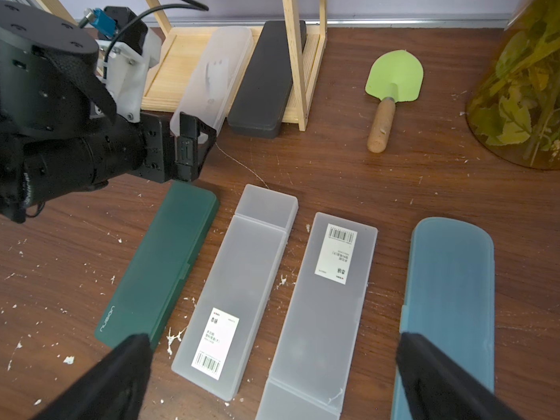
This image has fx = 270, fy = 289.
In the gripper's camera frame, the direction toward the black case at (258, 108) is up.
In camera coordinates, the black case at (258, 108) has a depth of 37.4 cm.
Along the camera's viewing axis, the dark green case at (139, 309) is 31.6 cm out.
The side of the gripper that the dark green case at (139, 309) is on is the left.
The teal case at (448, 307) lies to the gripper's right.
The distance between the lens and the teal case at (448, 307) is 25.9 cm.
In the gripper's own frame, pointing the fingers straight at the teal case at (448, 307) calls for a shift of 17.7 cm to the right and 11.6 cm down.
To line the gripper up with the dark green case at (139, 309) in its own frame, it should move 15.0 cm to the left and 16.3 cm down.
